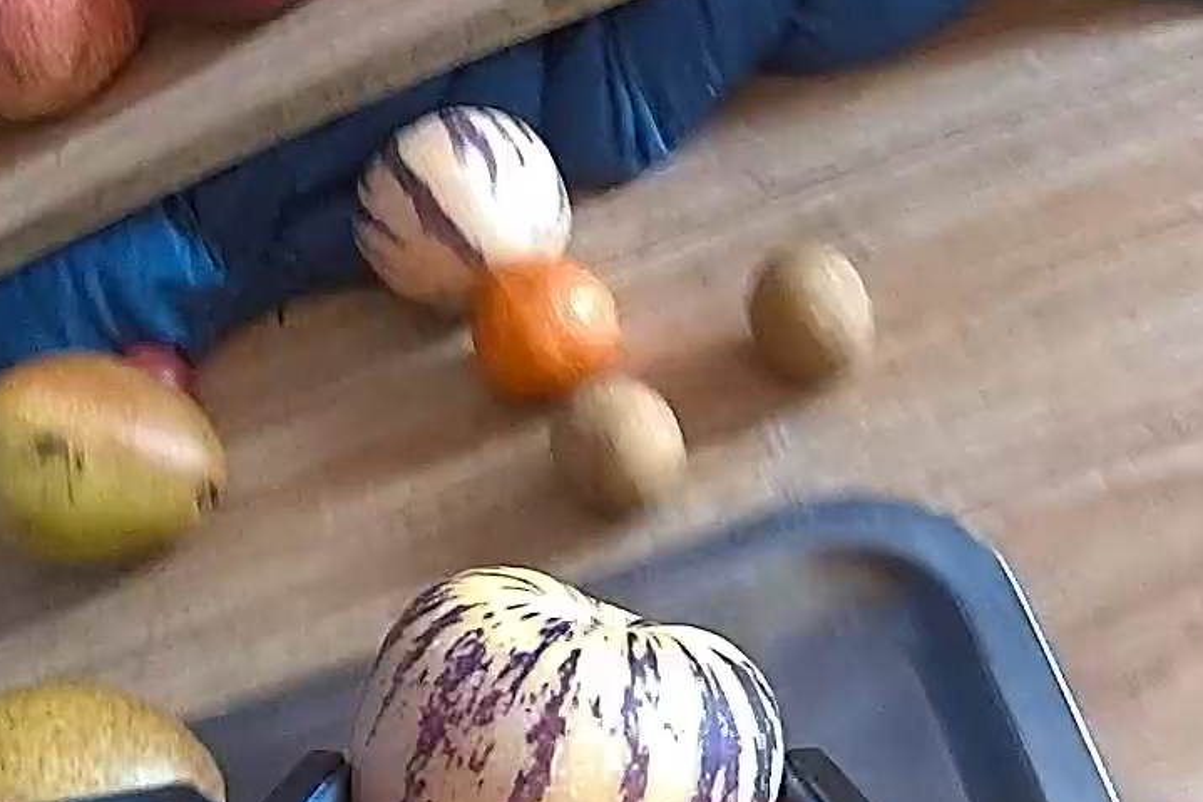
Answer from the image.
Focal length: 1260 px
**Which is the shorter object by length in real life, the small brown round fruit at pixel <805, 310> or the big yellow fruit at pixel <81, 461>?**
the small brown round fruit

**To get to the small brown round fruit at pixel <805, 310> in this view, which way must the big yellow fruit at pixel <81, 461> slide, left or right?**
right

**Please state how far the small orange at pixel <546, 317> has to travel left/right, up/down and forward/back, in directions relative to the camera, to get to the big yellow fruit at pixel <81, 461>. Use cm.**
left: 10.9 cm, down: 3.2 cm, forward: 0.2 cm

**Toward the small brown round fruit at pixel <805, 310>, does the big yellow fruit at pixel <81, 461> need to move up or down in the image?**
up

